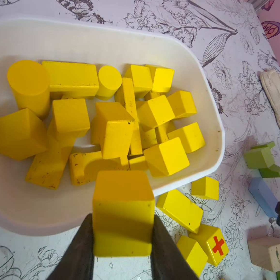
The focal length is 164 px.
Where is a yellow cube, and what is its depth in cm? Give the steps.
Position in the image: (122, 190)
Edge pixels: (92, 213), (154, 213)
Span in the image = 154 - 92 = 62 px
Actual span ~ 2.9 cm
Distance = focal length * actual span / span in the image = 164 * 2.9 / 62 = 7.7 cm
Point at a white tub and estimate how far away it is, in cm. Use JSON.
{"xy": [75, 38], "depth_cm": 16.6}
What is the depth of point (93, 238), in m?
0.082
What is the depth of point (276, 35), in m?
0.533
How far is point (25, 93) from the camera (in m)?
0.124
